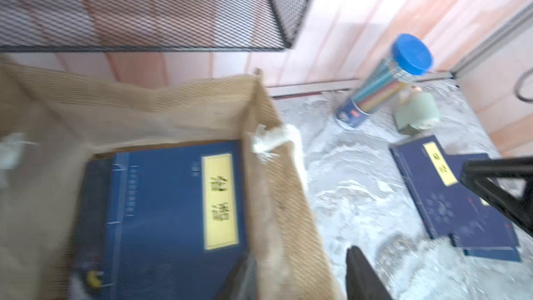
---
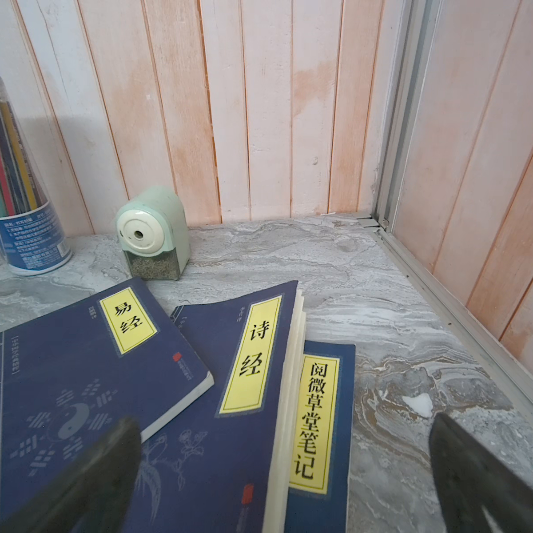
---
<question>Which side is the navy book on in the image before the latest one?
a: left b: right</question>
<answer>a</answer>
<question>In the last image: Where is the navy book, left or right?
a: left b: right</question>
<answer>a</answer>
